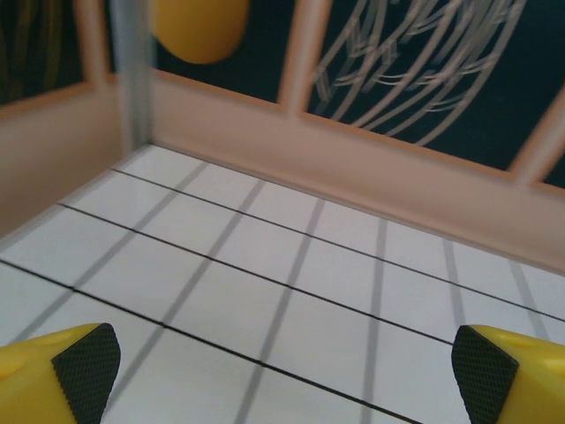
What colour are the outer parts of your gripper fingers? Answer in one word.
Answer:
Yellow
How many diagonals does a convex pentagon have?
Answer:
A convex pentagon has five diagonals.
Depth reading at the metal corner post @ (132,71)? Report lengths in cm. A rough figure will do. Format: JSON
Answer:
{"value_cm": 54}
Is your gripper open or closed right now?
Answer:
My gripper is open, with its two fingers well apart.
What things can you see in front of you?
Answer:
I can see a surface marked with a grid, a low frame around it with an upright post, a rounded object hanging down at the top, pale curved strands, and my two gripper fingers.
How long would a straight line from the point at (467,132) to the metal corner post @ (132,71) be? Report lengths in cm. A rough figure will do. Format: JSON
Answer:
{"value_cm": 51}
